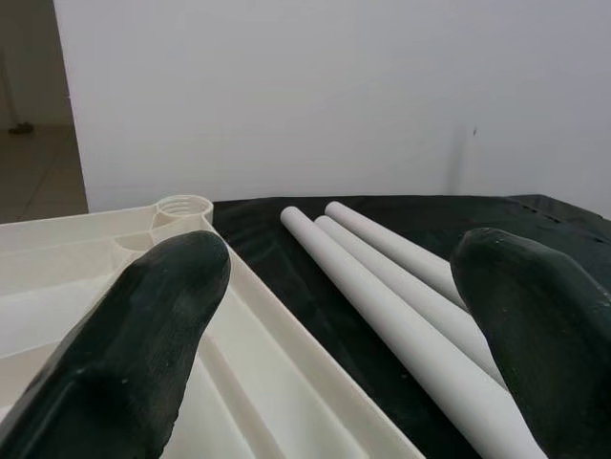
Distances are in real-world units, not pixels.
The straight-line distance between the point at (x=566, y=341) and the point at (x=252, y=285) is 0.248 metres.
The camera is separated from the point at (x=168, y=378) by 0.068 metres.
From the camera, the point at (x=300, y=403) is more distant than the point at (x=150, y=319) by 0.143 metres.
The camera sees the point at (x=330, y=436) at a depth of 0.190 metres.
The distance from the camera to the point at (x=566, y=341) is 0.063 metres.
Of the point at (x=252, y=285) and the point at (x=532, y=379), the shallower in depth is the point at (x=532, y=379).
The estimated distance from the point at (x=300, y=403) to the point at (x=168, y=378) is 0.154 metres.
